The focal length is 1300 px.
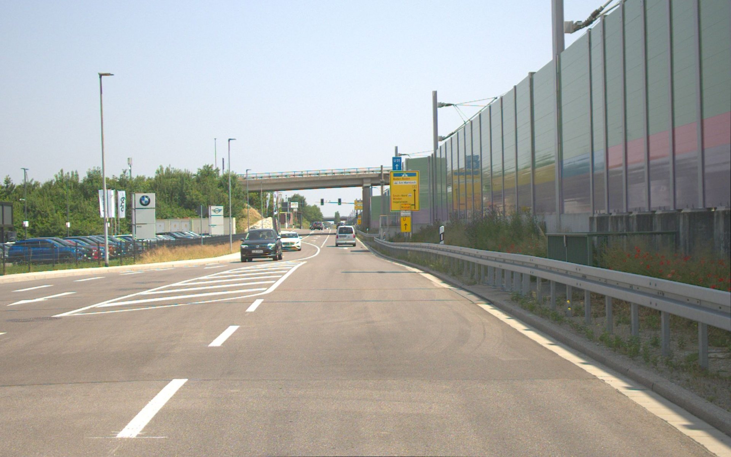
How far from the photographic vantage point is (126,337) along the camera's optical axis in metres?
16.5

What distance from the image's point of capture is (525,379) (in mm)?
11764

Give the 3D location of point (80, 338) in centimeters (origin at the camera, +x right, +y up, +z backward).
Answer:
(-361, -145, -1666)

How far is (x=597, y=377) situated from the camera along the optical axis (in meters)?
12.0

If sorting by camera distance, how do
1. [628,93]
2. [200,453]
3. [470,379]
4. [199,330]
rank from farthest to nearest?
[628,93]
[199,330]
[470,379]
[200,453]

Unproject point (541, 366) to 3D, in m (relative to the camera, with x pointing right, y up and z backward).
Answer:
(1.78, -1.40, -12.97)

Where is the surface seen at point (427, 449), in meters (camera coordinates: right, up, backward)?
(0.41, -1.41, -8.22)

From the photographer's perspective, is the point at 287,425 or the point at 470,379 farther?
the point at 470,379

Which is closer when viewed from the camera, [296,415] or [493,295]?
[296,415]

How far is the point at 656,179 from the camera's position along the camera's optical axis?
87.2 feet

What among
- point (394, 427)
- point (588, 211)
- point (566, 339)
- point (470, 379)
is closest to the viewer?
point (394, 427)

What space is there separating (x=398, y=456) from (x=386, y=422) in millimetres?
1415

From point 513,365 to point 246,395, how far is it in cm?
331

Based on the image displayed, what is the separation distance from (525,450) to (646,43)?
20.5 m

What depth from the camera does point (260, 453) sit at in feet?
26.7

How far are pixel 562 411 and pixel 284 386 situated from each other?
2.58 m

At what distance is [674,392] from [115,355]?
20.8 ft

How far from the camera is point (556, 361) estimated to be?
13.3 m

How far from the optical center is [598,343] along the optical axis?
14.7 m

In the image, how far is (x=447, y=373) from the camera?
12.2 m

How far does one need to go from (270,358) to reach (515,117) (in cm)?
3725

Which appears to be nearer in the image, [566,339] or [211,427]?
[211,427]

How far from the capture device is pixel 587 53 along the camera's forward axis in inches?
1361
